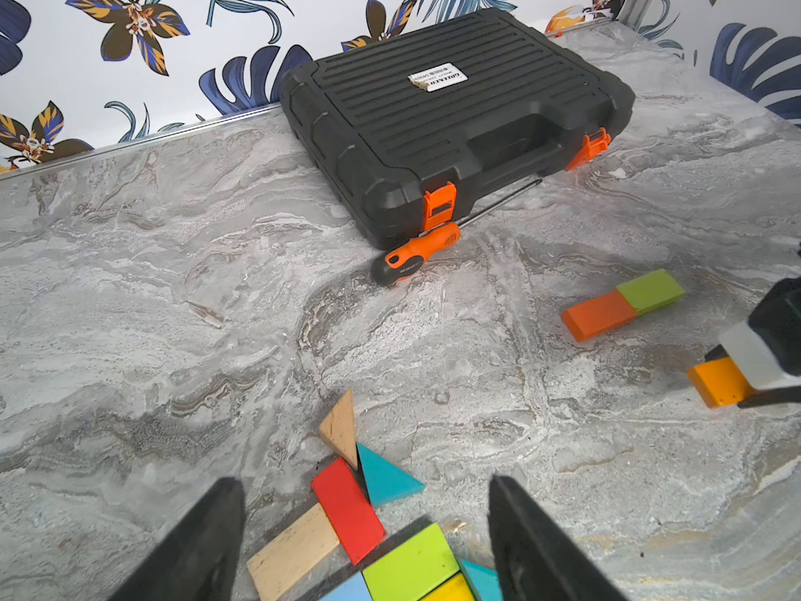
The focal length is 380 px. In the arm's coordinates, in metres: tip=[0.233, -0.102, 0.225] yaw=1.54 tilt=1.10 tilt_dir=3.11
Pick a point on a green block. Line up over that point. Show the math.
Green block: at (417, 566)
Going straight down, the gripper lands at: (369, 549)
Offset right in the picture ≈ 0.032 m
Offset up in the picture ≈ -0.010 m
Picture right, in the arm's axes = (cos(yaw), sin(yaw)) = (cos(1.54), sin(1.54)) = (0.031, 1.000)
Picture up, in the arm's axes = (-sin(yaw), cos(yaw)) = (-1.000, 0.031)
Move = offset right * picture right + offset up * picture up = 0.032 * (0.031, 1.000) + (-0.010) * (-1.000, 0.031) = (0.011, 0.032) m
New position = tip + move = (0.233, -0.102) + (0.011, 0.032) = (0.244, -0.070) m
Distance to move = sqrt(0.011^2 + 0.032^2) = 0.034 m
Lined up before moving (within 0.02 m)? 0.034 >= 0.02, so no
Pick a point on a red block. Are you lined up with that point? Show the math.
Red block: at (354, 520)
Going straight down, the gripper lands at: (369, 549)
Offset right in the picture ≈ -0.011 m
Offset up in the picture ≈ 0.016 m
Picture right, in the arm's axes = (cos(yaw), sin(yaw)) = (cos(1.54), sin(1.54)) = (0.031, 1.000)
Picture up, in the arm's axes = (-sin(yaw), cos(yaw)) = (-1.000, 0.031)
Move = offset right * picture right + offset up * picture up = -0.011 * (0.031, 1.000) + 0.016 * (-1.000, 0.031) = (-0.016, -0.011) m
New position = tip + move = (0.233, -0.102) + (-0.016, -0.011) = (0.217, -0.113) m
Distance to move = sqrt((-0.016)^2 + (-0.011)^2) = 0.019 m
Lined up (within 0.02 m)? 0.019 < 0.02, so yes
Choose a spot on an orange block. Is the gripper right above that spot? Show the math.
Orange block: at (600, 314)
Going straight down, the gripper lands at: (369, 549)
Offset right in the picture ≈ 0.218 m
Offset up in the picture ≈ 0.169 m
Picture right, in the arm's axes = (cos(yaw), sin(yaw)) = (cos(1.54), sin(1.54)) = (0.031, 1.000)
Picture up, in the arm's axes = (-sin(yaw), cos(yaw)) = (-1.000, 0.031)
Move = offset right * picture right + offset up * picture up = 0.218 * (0.031, 1.000) + 0.169 * (-1.000, 0.031) = (-0.162, 0.223) m
New position = tip + move = (0.233, -0.102) + (-0.162, 0.223) = (0.071, 0.121) m
Distance to move = sqrt((-0.162)^2 + 0.223^2) = 0.276 m
Lined up (within 0.02 m)? 0.276 >= 0.02, so no
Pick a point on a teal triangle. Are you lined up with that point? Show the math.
Teal triangle: at (391, 484)
Going straight down, the gripper lands at: (369, 549)
Offset right in the picture ≈ 0.017 m
Offset up in the picture ≈ 0.037 m
Picture right, in the arm's axes = (cos(yaw), sin(yaw)) = (cos(1.54), sin(1.54)) = (0.031, 1.000)
Picture up, in the arm's axes = (-sin(yaw), cos(yaw)) = (-1.000, 0.031)
Move = offset right * picture right + offset up * picture up = 0.017 * (0.031, 1.000) + 0.037 * (-1.000, 0.031) = (-0.036, 0.018) m
New position = tip + move = (0.233, -0.102) + (-0.036, 0.018) = (0.197, -0.084) m
Distance to move = sqrt((-0.036)^2 + 0.018^2) = 0.040 m
Lined up (within 0.02 m)? 0.040 >= 0.02, so no
